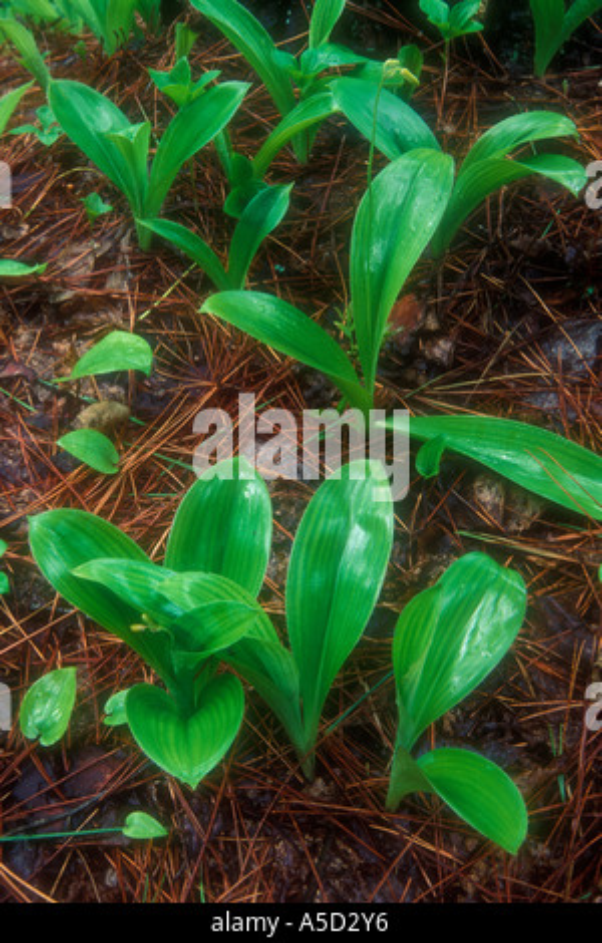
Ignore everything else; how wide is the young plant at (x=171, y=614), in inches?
Roughly 6.9 in.
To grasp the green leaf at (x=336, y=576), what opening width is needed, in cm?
Roughly 6.1 cm.
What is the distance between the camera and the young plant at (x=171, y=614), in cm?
Roughly 66.3 cm.
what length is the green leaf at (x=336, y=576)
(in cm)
Roughly 19.0 cm.
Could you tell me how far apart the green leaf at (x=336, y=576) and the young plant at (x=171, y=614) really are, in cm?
Roughly 12.0 cm.
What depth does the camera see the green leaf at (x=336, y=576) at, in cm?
Roughly 72.6 cm.
